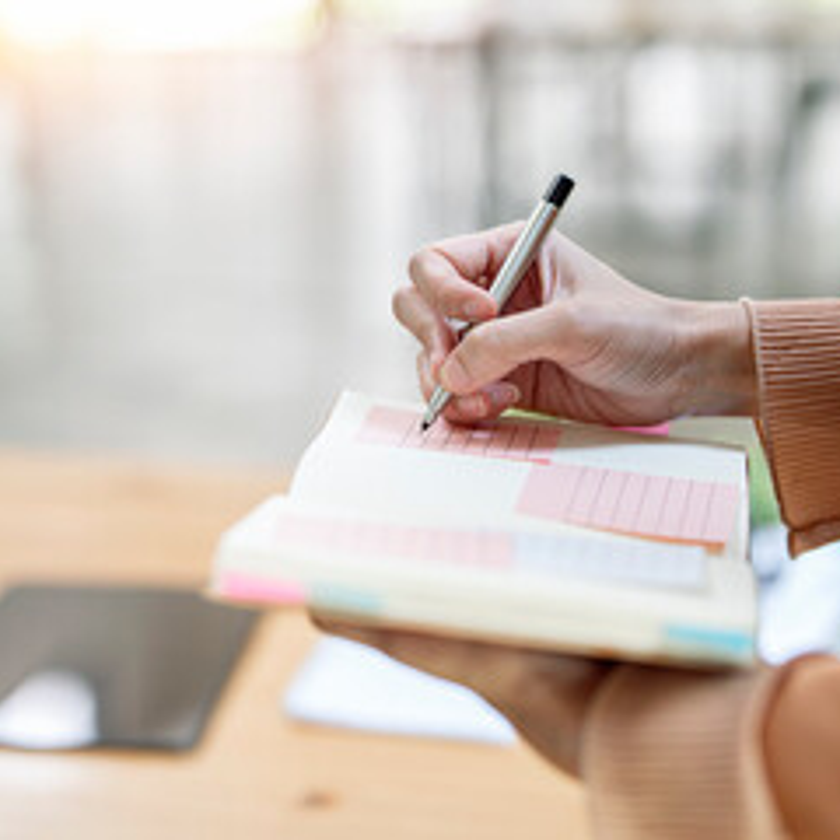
Roughly how far is the open notebook at x=512, y=533 from the tablet at x=78, y=670 in the actual scene? 51.1 cm
Compare the depth of the open notebook at x=512, y=533 and the tablet at x=78, y=670; which is closer to the camera? the open notebook
What is the depth value of the black pen at x=512, y=271? 107.2 cm
Which one is deeper in the image, the spot at x=561, y=677 or the spot at x=64, y=649? the spot at x=64, y=649
Estimate the distance that separates the notebook page at x=519, y=474 and the spot at x=806, y=589. 43.4 cm
